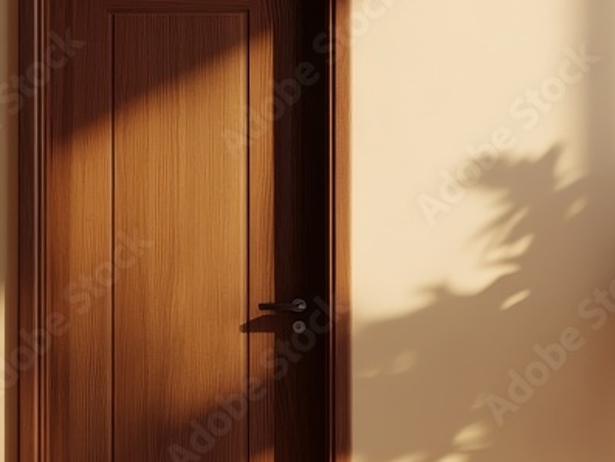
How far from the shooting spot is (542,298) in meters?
4.18

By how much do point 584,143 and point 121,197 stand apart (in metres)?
1.41

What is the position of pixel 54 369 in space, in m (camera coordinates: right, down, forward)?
(-0.76, 0.42, 4.33)

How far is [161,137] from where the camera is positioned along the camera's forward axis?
4366mm

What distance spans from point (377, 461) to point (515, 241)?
776 mm

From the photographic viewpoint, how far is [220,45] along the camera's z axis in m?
4.38

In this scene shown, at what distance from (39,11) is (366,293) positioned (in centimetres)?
130

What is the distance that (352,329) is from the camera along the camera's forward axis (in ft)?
13.8

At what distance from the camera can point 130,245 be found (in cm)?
435

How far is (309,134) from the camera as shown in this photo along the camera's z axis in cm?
436

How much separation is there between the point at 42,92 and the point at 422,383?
144 cm

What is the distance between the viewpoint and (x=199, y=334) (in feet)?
14.2

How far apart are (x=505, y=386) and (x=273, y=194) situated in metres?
0.92

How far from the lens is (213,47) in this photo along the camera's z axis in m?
4.38

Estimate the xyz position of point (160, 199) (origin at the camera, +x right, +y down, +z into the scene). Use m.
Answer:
(-0.45, -0.10, 4.35)

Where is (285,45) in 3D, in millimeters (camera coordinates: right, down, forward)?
(-65, -568, 4382)

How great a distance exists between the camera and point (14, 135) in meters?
4.32

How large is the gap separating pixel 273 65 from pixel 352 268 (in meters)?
0.68
